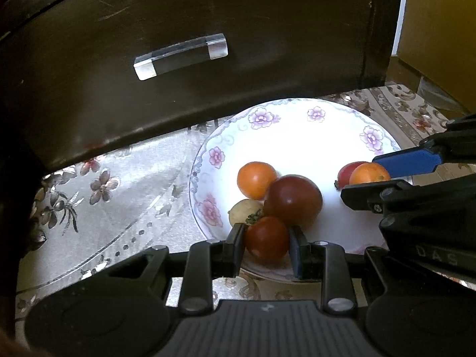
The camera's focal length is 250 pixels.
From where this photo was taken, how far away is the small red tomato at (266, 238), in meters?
0.137 meters.
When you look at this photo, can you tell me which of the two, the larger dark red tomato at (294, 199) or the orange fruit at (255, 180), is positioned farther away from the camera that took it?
The orange fruit.
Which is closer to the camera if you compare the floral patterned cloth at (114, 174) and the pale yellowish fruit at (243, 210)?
The pale yellowish fruit.
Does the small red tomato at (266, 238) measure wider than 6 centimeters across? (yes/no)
No.
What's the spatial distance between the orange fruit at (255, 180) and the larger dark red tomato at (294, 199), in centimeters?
3.9 centimeters.
